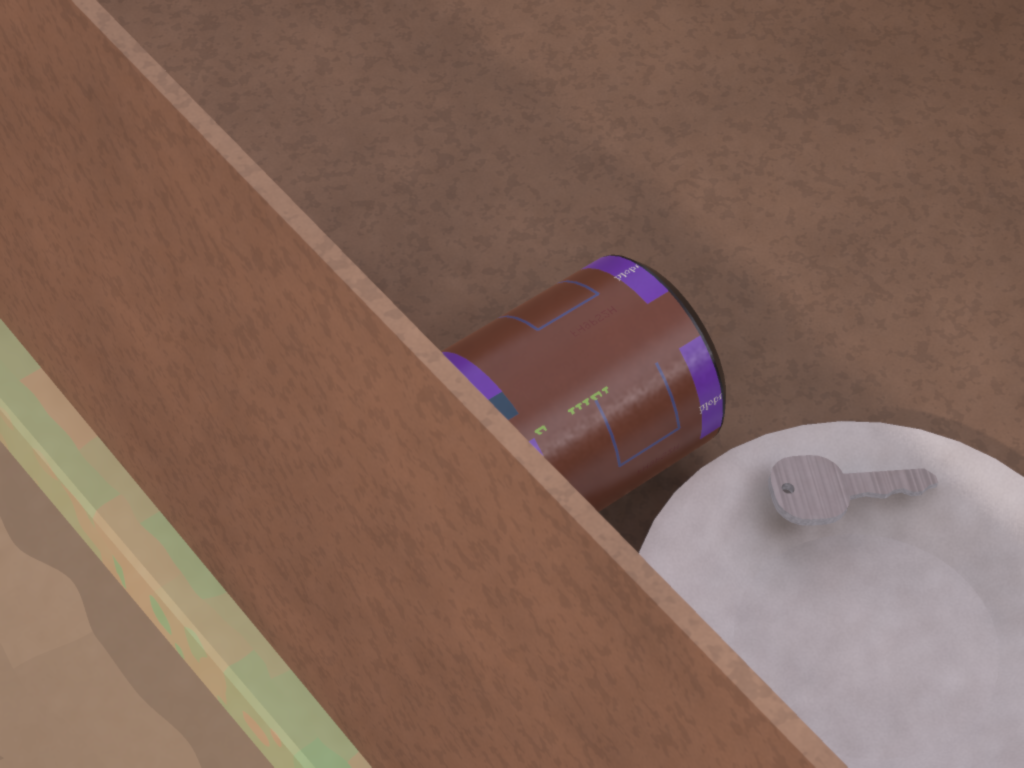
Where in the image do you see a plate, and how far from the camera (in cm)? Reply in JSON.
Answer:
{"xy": [866, 593], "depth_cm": 67.0}

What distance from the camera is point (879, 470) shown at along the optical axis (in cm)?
68.6

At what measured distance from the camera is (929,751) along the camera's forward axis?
63.6 centimetres

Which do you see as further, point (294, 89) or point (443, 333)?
point (294, 89)

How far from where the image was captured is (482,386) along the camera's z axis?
641 millimetres

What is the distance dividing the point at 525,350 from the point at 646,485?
0.250 feet

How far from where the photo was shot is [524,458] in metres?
0.436

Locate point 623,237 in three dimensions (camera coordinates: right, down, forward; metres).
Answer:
(0.038, -0.051, 0.767)

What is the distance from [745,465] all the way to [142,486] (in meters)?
0.189

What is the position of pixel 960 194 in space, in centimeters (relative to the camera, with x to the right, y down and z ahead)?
(15.7, -6.6, 77.9)

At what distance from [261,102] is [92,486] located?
6.93 inches

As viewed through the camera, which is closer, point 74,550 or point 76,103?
point 76,103

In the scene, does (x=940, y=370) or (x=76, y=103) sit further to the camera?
(x=940, y=370)

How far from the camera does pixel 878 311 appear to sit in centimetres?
74.5

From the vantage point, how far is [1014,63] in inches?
32.32

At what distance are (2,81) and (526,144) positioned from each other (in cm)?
24.0

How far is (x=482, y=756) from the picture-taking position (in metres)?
0.549

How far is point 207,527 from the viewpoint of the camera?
660 millimetres
